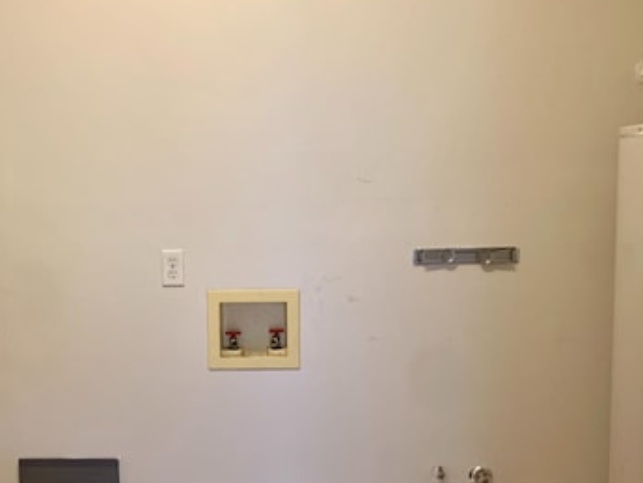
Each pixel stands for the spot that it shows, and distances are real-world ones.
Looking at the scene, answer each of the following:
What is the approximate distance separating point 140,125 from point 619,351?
5.18 feet

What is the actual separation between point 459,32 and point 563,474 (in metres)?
1.44

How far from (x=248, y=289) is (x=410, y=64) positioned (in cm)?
87

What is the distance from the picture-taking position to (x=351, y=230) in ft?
7.54

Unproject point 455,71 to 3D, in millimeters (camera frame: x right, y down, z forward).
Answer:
(405, -518, 2303)

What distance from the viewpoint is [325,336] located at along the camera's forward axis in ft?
7.54

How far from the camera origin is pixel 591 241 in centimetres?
233

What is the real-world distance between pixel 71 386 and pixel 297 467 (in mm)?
803

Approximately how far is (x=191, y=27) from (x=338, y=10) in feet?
1.51

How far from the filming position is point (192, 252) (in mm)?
2270

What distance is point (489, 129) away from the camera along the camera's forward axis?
231 cm

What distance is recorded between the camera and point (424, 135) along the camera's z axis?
2303 mm

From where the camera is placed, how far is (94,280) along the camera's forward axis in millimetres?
2253

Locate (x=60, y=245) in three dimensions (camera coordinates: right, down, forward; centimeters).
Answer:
(-86, 1, 225)

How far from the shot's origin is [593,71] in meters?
2.32

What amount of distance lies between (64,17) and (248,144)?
710 millimetres

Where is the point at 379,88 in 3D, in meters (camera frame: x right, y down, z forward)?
(0.17, -0.47, 2.29)

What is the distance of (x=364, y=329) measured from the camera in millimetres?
2304
